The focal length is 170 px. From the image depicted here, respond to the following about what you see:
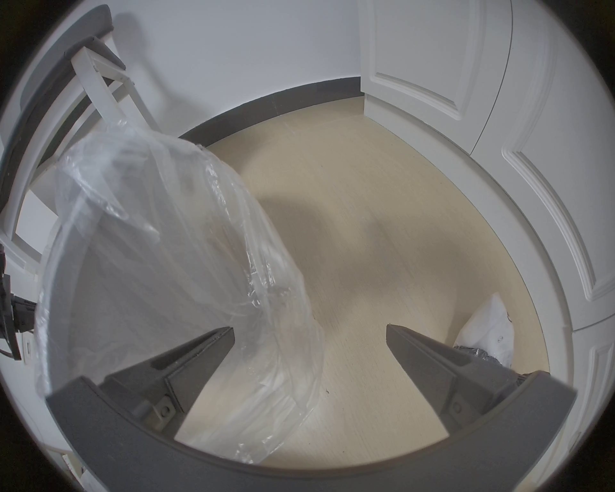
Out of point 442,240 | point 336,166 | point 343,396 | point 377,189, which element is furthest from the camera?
point 336,166

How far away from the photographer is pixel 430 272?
228 mm

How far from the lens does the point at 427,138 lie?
30.5 centimetres

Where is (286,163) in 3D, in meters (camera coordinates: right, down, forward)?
(-0.053, -0.214, 0.397)

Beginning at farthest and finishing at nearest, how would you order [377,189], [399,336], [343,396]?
1. [377,189]
2. [343,396]
3. [399,336]

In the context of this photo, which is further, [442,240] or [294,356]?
[442,240]

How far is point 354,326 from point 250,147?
0.57m

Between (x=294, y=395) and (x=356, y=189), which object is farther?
(x=356, y=189)

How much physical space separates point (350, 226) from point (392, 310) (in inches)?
6.12

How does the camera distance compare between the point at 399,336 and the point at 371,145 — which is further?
the point at 371,145

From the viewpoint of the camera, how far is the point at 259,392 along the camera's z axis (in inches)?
7.42

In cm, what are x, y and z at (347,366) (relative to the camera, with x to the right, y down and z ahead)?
(5.6, 16.3, 19.3)

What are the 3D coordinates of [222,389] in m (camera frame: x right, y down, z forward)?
(-0.133, 0.225, 0.190)

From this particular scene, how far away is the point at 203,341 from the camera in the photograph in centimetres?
6.7

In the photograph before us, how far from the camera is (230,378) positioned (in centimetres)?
20.1

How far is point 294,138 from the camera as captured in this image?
1.492 feet

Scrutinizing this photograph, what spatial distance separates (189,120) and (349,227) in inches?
27.02

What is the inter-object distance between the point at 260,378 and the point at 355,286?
0.20 meters

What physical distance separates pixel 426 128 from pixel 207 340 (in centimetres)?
52.1

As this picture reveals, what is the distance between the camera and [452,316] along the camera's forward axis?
0.19 m

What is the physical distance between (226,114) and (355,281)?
714 mm

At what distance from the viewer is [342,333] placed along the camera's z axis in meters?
0.21

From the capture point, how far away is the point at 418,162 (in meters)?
0.34
